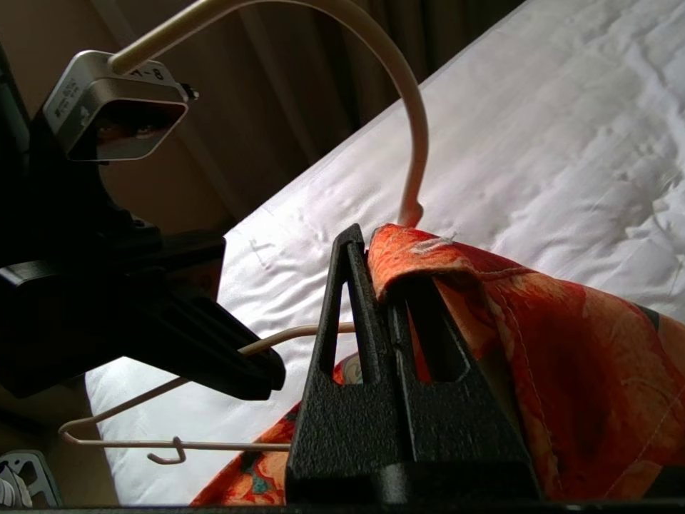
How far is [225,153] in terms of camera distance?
5.483ft

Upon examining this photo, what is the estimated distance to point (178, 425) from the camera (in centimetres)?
58.6

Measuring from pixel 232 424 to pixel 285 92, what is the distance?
1357mm

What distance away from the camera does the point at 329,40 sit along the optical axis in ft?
5.323

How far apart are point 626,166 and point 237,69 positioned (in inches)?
49.64

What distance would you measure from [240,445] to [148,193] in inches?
50.04

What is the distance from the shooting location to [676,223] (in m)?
0.561

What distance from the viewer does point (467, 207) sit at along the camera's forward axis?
25.85 inches

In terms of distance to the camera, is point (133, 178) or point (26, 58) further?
point (133, 178)

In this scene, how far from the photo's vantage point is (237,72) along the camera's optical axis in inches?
60.15

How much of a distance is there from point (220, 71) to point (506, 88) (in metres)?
1.041

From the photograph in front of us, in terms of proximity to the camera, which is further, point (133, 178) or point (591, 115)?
point (133, 178)

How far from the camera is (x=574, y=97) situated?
2.355ft

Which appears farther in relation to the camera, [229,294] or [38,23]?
[38,23]

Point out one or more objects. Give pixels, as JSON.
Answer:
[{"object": "shirt", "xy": [592, 357]}]

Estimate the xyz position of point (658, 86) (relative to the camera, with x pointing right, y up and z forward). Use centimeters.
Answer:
(47.1, 25.4, 68.5)

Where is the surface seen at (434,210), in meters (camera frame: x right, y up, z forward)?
(0.134, 0.067, 0.668)

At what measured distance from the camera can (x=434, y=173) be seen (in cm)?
70.9
